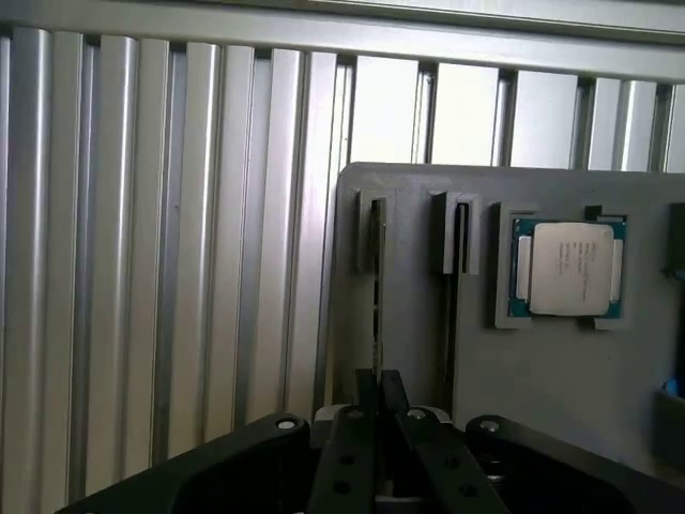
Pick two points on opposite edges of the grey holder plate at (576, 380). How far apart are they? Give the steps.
Physical size ≈ 17.1 cm
Edge pixels: (333, 309), (678, 324)
Apparent size = √((678 - 333)² + (324 - 309)²) = 345 px
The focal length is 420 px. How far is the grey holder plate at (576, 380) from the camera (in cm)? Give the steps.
Distance = focal length × physical size / apparent size = 420 × 17.1 / 345 = 20.8 cm
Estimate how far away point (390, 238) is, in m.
0.201
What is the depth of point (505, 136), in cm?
20.8
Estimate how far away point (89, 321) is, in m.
0.205
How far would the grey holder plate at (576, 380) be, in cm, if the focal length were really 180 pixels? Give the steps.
Distance = focal length × physical size / apparent size = 180 × 17.1 / 345 = 8.9 cm
